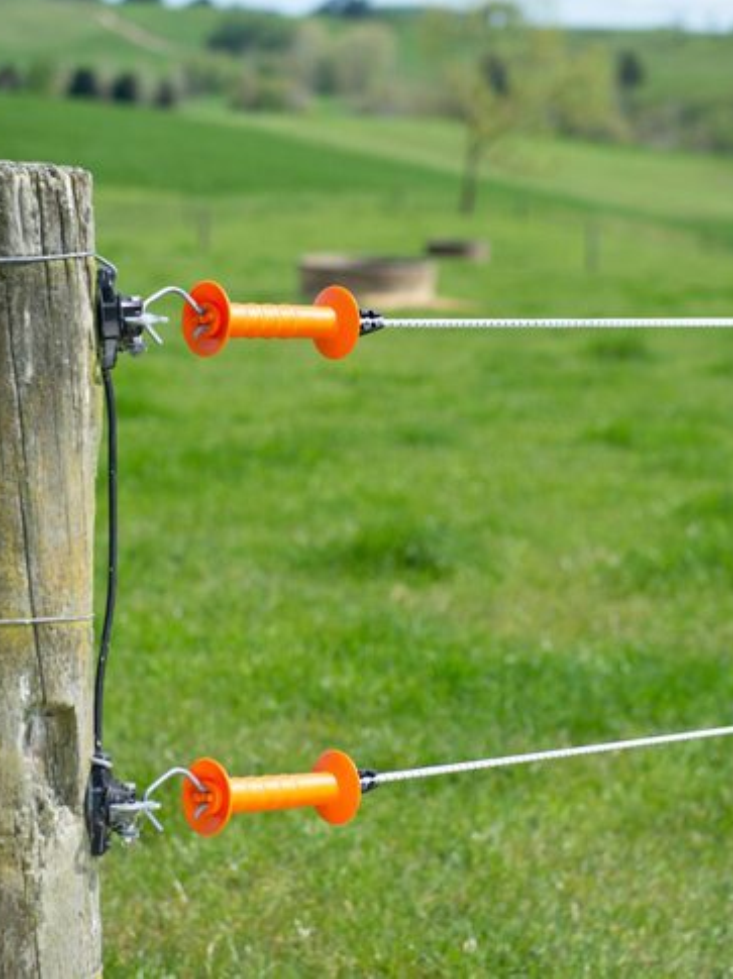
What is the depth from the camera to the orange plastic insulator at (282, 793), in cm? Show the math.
Edges: (181, 799), (361, 786)
True size parallel to the image plane ≈ 33.0 cm
Size in pixels = √((361 - 181)² + (799 - 786)²) = 180 px
Focal length ≈ 1450 px
Distance = focal length × true size / size in pixels = 1450 × 33.0 / 180 = 265.8 cm
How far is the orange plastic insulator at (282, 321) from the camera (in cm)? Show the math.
Edges: (180, 319), (361, 321)
True size parallel to the image plane ≈ 32.9 cm
Size in pixels = √((361 - 180)² + (321 - 319)²) = 181 px
Distance = focal length × true size / size in pixels = 1450 × 32.9 / 181 = 263.6 cm
